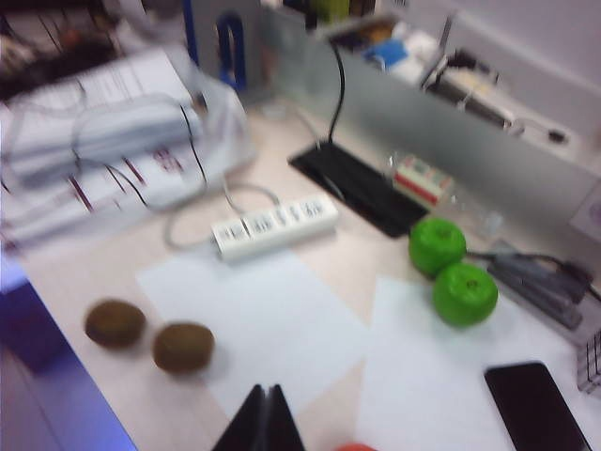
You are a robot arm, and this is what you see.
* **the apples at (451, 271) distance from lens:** 562 mm
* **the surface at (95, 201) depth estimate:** 678 mm
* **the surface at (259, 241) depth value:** 636 mm
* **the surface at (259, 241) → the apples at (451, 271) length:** 273 mm
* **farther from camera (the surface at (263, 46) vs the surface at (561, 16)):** the surface at (263, 46)
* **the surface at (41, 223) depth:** 654 mm
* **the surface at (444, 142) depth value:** 704 mm
